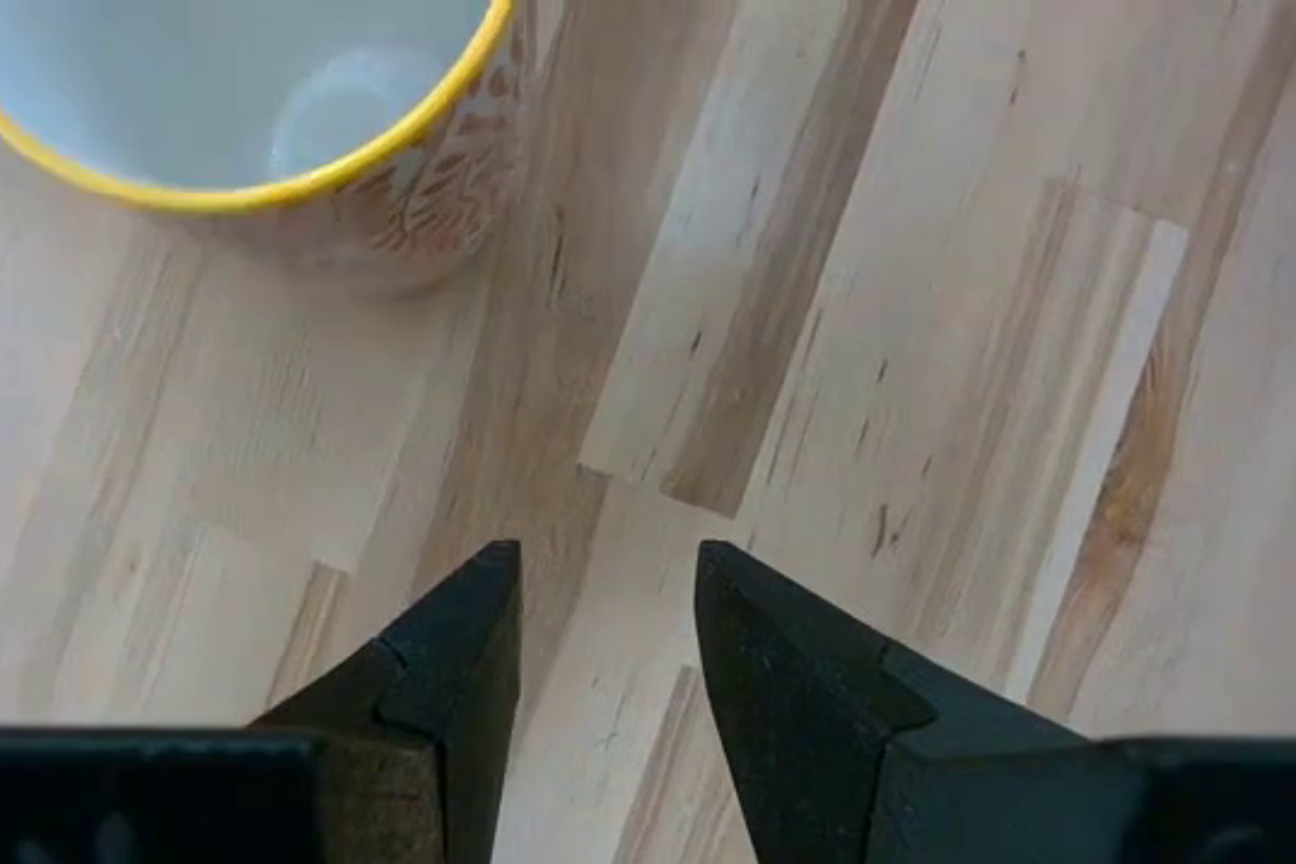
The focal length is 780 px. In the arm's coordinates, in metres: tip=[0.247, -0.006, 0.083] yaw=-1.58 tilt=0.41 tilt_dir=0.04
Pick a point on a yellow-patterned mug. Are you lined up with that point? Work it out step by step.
Yellow-patterned mug: pixel (319, 112)
Going straight down, the gripper lands at: (596, 536)
Error right in the picture ≈ -0.073 m
Error up in the picture ≈ 0.111 m
Picture right, in the arm's axes = (cos(yaw), sin(yaw)) = (cos(-1.58), sin(-1.58)) = (-0.009, -1.000)
Picture up, in the arm's axes = (-sin(yaw), cos(yaw)) = (1.000, -0.009)
Move = error right × picture right + error up × picture up = -0.073 × (-0.009, -1.000) + 0.111 × (1.000, -0.009) = (0.112, 0.072) m
New position = tip + move = (0.247, -0.006) + (0.112, 0.072) = (0.359, 0.066) m
Length of the move = √(0.112² + 0.072²) = 0.133 m
Lined up (within 0.02 m)? 0.133 ≥ 0.02, so no
